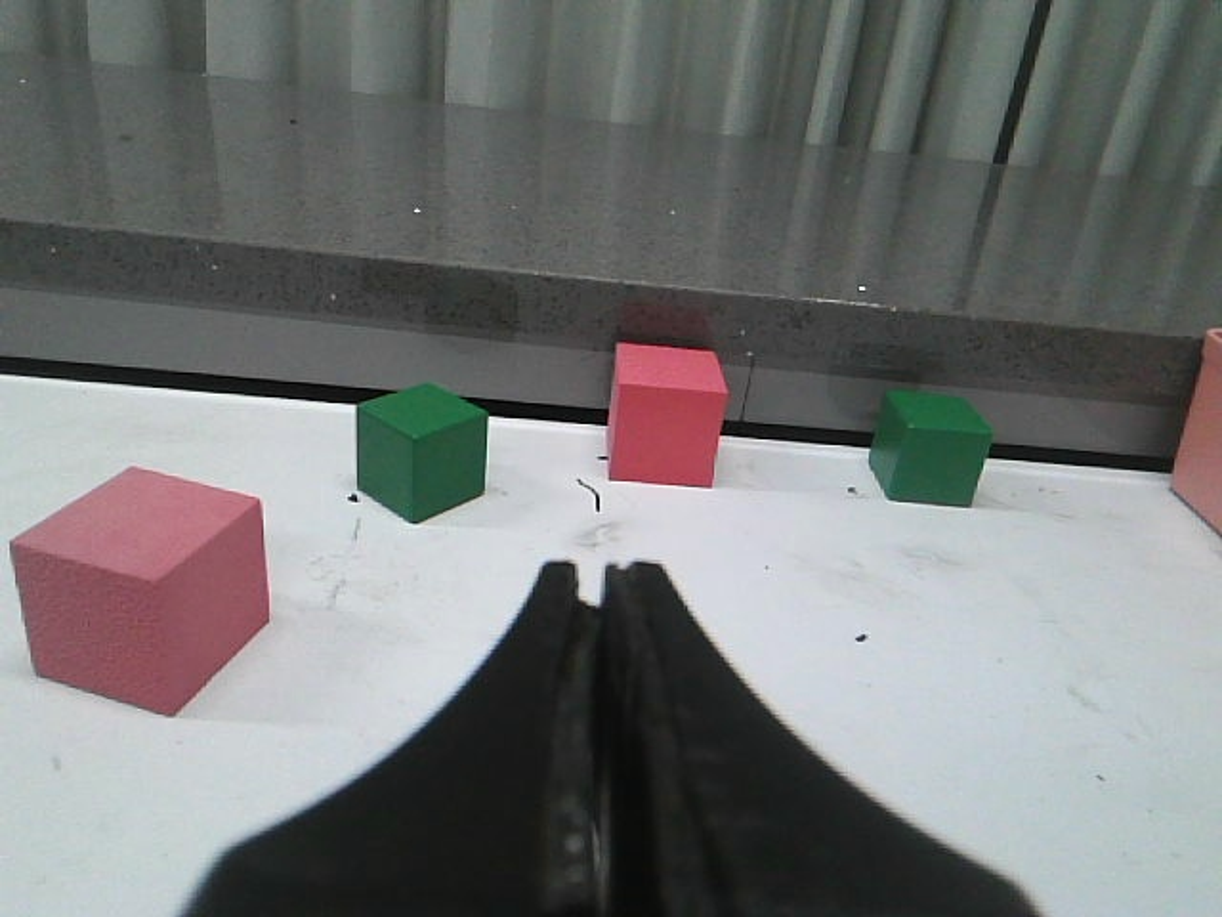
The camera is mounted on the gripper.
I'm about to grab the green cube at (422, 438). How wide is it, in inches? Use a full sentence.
A grasp on the green cube at (422, 438) requires a jaw opening of about 2.5 inches.
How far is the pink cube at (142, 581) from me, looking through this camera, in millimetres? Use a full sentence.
The distance between the lens and the pink cube at (142, 581) is 313 millimetres.
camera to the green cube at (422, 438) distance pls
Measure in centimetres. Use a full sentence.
The green cube at (422, 438) appears at a camera distance of 44.6 centimetres.
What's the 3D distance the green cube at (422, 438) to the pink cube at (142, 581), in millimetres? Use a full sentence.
In the real scene, the green cube at (422, 438) and the pink cube at (142, 581) are separated by 155 millimetres, point to point.
